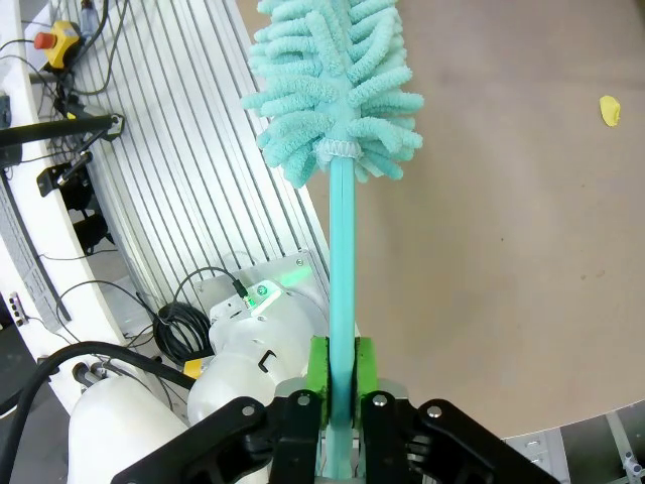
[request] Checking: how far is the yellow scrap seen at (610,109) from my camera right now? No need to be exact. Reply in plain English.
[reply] In camera coordinates, the yellow scrap seen at (610,109) has a depth of 23 cm.
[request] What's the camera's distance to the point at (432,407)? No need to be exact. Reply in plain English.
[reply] Along the camera's viewing axis, the point at (432,407) is 10 cm out.
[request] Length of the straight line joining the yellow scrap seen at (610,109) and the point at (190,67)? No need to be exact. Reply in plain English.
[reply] A string stretched from the yellow scrap seen at (610,109) to the point at (190,67) would measure 53 cm.
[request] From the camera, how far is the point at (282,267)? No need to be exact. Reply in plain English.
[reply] Seen from the camera, the point at (282,267) lies at a depth of 58 cm.
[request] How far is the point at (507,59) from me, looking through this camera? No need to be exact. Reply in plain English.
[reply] Looking through the camera, the point at (507,59) is about 26 cm away.
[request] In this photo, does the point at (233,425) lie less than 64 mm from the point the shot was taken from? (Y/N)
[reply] N
